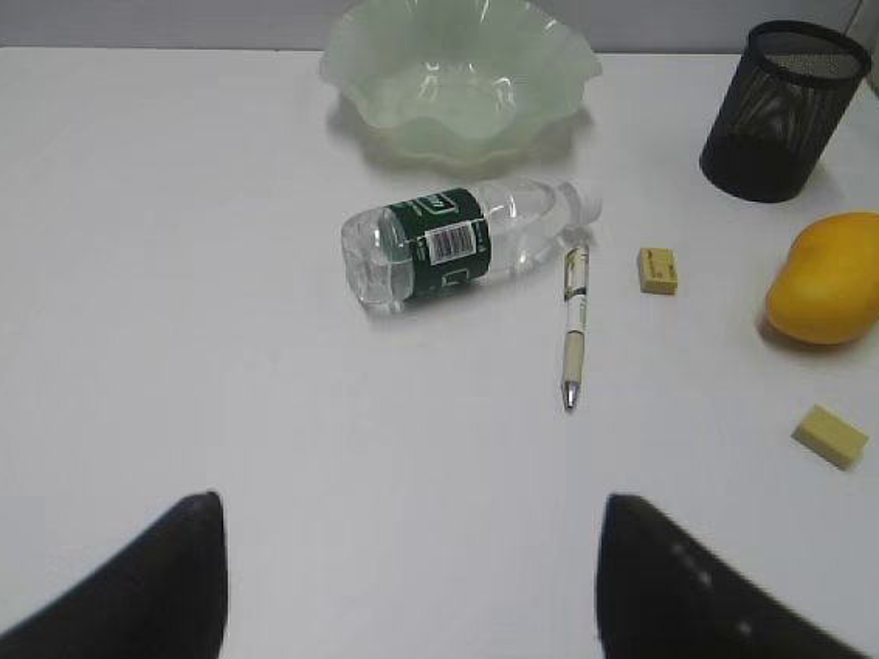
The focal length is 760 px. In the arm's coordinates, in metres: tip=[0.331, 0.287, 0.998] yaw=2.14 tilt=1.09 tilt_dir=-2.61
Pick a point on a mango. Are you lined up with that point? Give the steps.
Mango: pixel (828, 295)
Spot straight below the gripper: below the picture
Offset right in the picture ~ 0.257 m
Offset up in the picture ~ 0.257 m
Picture right, in the arm's axes = (cos(yaw), sin(yaw)) = (cos(2.14), sin(2.14)) = (-0.539, 0.842)
Picture up, in the arm's axes = (-sin(yaw), cos(yaw)) = (-0.842, -0.539)
Move = offset right * picture right + offset up * picture up = 0.257 * (-0.539, 0.842) + 0.257 * (-0.842, -0.539) = (-0.355, 0.078) m
Goal = tip + move = (0.331, 0.287) + (-0.355, 0.078) = (-0.024, 0.365) m
Distance to move = sqrt((-0.355)**2 + 0.078**2) = 0.363 m
Lined up (within 0.02 m)? 0.363 >= 0.02, so no
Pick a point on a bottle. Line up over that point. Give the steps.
Bottle: pixel (411, 248)
Spot straight below the gripper: below the picture
Offset right in the picture ~ 0.019 m
Offset up in the picture ~ 0.278 m
Picture right, in the arm's axes = (cos(yaw), sin(yaw)) = (cos(2.14), sin(2.14)) = (-0.539, 0.842)
Picture up, in the arm's axes = (-sin(yaw), cos(yaw)) = (-0.842, -0.539)
Move = offset right * picture right + offset up * picture up = 0.019 * (-0.539, 0.842) + 0.278 * (-0.842, -0.539) = (-0.244, -0.134) m
Goal = tip + move = (0.331, 0.287) + (-0.244, -0.134) = (0.087, 0.153) m
Distance to move = sqrt((-0.244)**2 + (-0.134)**2) = 0.278 m
Lined up before moving (within 0.02 m)? 0.278 >= 0.02, so no
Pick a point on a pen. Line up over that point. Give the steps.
Pen: pixel (575, 262)
Spot straight below the gripper: below the picture
Offset right in the picture ~ 0.132 m
Offset up in the picture ~ 0.319 m
Picture right, in the arm's axes = (cos(yaw), sin(yaw)) = (cos(2.14), sin(2.14)) = (-0.539, 0.842)
Picture up, in the arm's axes = (-sin(yaw), cos(yaw)) = (-0.842, -0.539)
Move = offset right * picture right + offset up * picture up = 0.132 * (-0.539, 0.842) + 0.319 * (-0.842, -0.539) = (-0.340, -0.061) m
Goal = tip + move = (0.331, 0.287) + (-0.340, -0.061) = (-0.009, 0.226) m
Distance to move = sqrt((-0.340)**2 + (-0.061)**2) = 0.345 m
Lined up before moving (within 0.02 m)? 0.345 >= 0.02, so no
